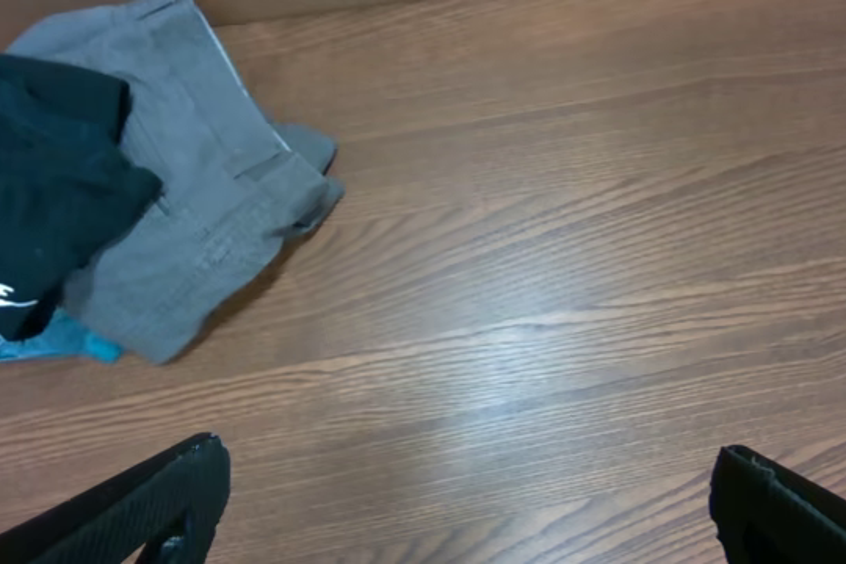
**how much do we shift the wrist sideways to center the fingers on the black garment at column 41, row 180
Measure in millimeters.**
Left: 292 mm

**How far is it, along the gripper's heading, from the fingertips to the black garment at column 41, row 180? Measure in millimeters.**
265 mm

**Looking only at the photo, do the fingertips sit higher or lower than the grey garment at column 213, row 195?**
Lower

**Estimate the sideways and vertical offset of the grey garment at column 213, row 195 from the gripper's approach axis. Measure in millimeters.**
Left: 202 mm, down: 40 mm

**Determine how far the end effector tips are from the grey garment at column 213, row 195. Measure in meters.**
0.374 m

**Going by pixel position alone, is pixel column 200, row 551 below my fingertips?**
Yes

